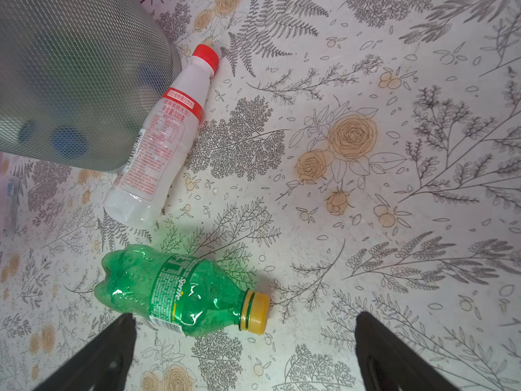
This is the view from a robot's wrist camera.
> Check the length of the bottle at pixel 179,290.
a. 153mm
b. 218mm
a. 153mm
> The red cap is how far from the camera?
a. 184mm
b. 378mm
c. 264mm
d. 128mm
c. 264mm
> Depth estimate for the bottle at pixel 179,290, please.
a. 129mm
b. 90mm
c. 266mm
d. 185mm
d. 185mm
